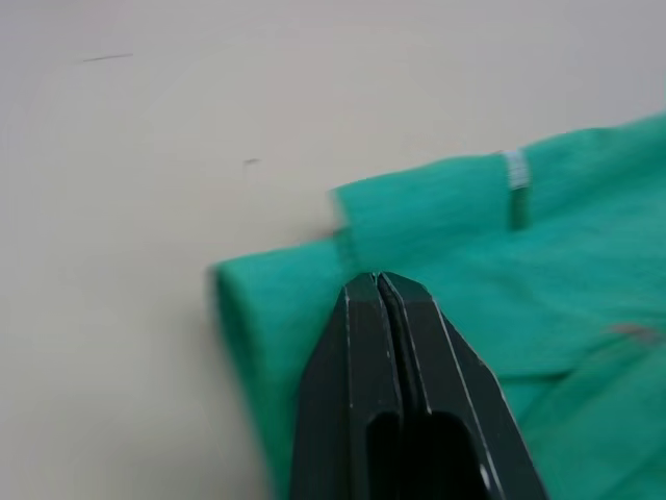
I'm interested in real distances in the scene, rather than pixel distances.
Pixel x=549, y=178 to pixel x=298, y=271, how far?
0.076 m.

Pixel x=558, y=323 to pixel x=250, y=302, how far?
0.071 m.

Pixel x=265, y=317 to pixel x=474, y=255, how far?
0.057 m.

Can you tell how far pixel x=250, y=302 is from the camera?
0.086 m.

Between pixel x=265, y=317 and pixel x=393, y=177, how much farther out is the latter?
0.023 m.

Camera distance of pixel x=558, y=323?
0.094 m.

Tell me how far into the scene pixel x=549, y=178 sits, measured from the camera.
0.114 m.

